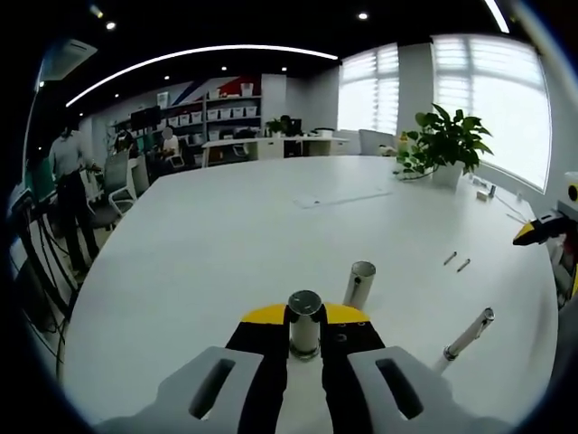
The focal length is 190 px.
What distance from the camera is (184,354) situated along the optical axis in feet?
0.378

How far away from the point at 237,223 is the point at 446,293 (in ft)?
1.131

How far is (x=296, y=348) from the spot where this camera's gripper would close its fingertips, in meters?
0.041

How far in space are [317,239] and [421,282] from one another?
0.546 feet

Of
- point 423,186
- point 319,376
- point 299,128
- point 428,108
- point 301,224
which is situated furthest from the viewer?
point 299,128

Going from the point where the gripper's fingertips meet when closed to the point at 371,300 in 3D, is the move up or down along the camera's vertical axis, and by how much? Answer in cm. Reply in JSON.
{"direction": "down", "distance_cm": 2.7}

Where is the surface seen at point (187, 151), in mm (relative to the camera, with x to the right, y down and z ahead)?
(-2455, -1501, 3403)

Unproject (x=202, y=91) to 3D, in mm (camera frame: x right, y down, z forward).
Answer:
(-2583, -3385, 3676)

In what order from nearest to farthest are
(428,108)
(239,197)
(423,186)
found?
1. (239,197)
2. (423,186)
3. (428,108)

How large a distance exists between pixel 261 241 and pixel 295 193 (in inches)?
8.76

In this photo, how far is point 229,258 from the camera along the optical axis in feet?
0.802

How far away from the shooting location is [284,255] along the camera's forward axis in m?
0.256

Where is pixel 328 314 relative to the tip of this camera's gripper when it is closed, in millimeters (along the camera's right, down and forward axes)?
(10, -11, -27)

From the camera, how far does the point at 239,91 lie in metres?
4.017

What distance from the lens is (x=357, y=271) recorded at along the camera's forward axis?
138 mm

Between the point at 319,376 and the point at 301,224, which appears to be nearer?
the point at 319,376

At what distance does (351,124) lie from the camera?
11.248 feet

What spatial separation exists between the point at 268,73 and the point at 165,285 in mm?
5604

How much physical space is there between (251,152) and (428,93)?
117.97 inches

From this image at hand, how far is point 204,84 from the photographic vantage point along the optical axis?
3.612 metres

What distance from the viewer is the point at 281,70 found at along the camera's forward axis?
13.308ft

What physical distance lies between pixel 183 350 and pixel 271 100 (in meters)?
5.363

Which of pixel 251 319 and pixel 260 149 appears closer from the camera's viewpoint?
pixel 251 319

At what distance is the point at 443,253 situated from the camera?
252 millimetres

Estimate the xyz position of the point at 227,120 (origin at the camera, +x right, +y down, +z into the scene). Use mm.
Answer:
(-1851, -2502, 4051)

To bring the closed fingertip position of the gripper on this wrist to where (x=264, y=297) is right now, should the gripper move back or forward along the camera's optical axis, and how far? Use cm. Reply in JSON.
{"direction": "forward", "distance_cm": 7.4}

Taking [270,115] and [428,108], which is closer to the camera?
[428,108]
